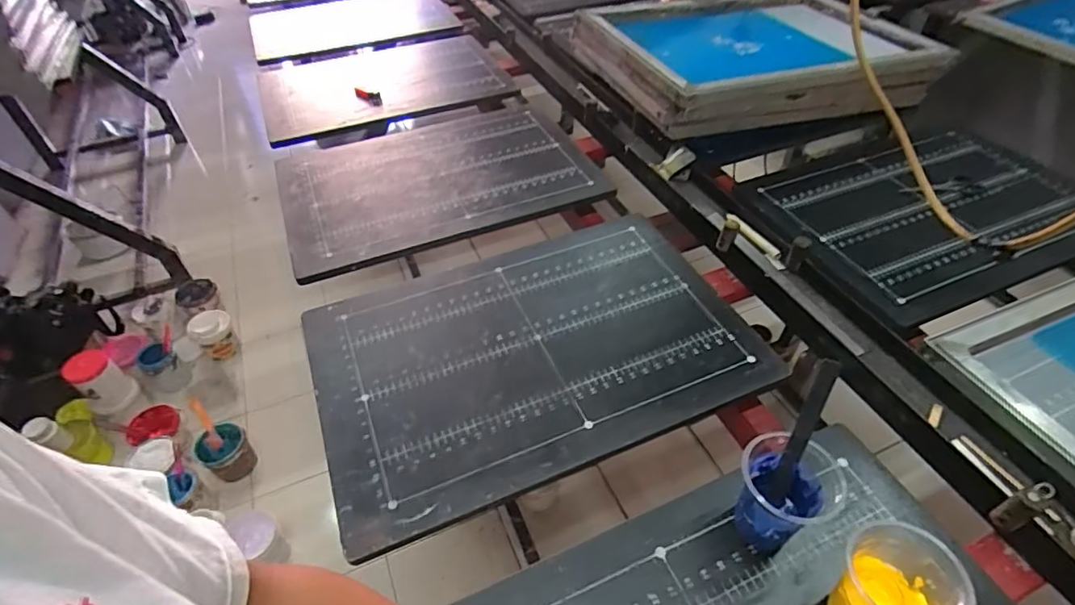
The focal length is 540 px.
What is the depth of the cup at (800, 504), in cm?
54.9
